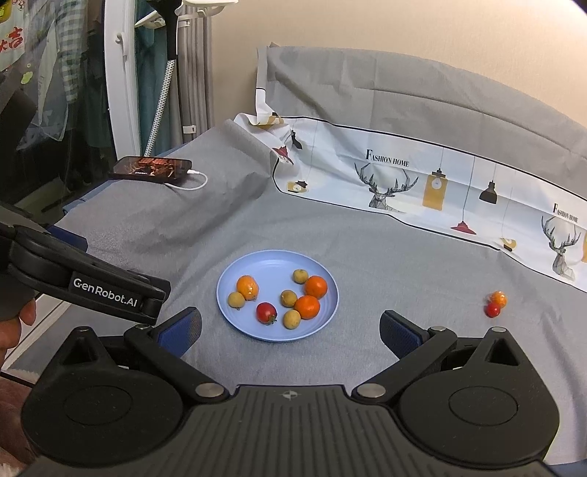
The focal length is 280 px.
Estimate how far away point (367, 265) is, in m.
0.524
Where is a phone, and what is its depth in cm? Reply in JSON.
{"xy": [152, 167], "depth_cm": 44.0}
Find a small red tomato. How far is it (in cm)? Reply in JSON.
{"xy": [491, 310], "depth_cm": 41.0}
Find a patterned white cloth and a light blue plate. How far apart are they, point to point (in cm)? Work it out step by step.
Patterned white cloth: pixel (422, 183), depth ≈ 69.0 cm
Light blue plate: pixel (272, 262), depth ≈ 49.6 cm
Offset in the image plane ≈ 44.8 cm
Depth offset = 69.0 - 49.6 = 19.4 cm
Distance = √(offset in the image plane² + depth offset²) = √(44.8² + 19.4²) = 48.8 cm
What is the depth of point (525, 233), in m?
0.577
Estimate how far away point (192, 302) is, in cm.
41.0
